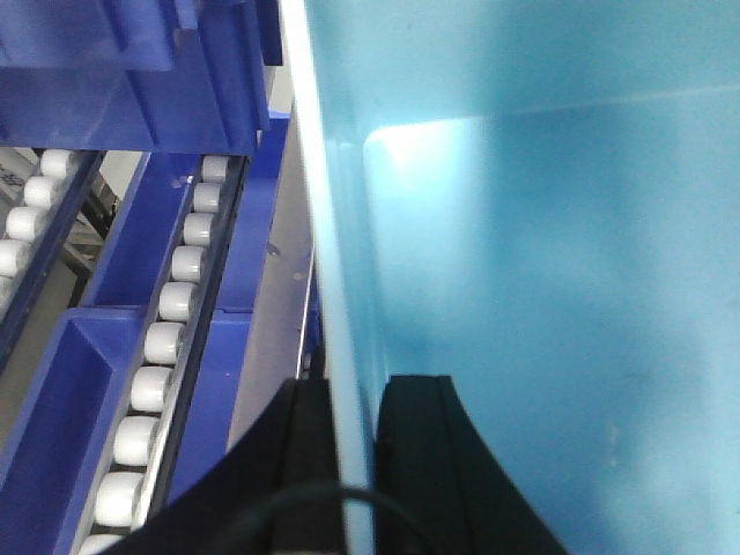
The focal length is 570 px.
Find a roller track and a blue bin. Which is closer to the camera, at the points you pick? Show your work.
Roller track: pixel (162, 335), depth ≈ 41.4 cm
Blue bin: pixel (544, 256), depth ≈ 19.3 cm
Depths: 19.3 < 41.4
Closer to the camera: blue bin
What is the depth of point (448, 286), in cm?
19.6
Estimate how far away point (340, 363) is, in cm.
9.9
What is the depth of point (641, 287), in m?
0.191
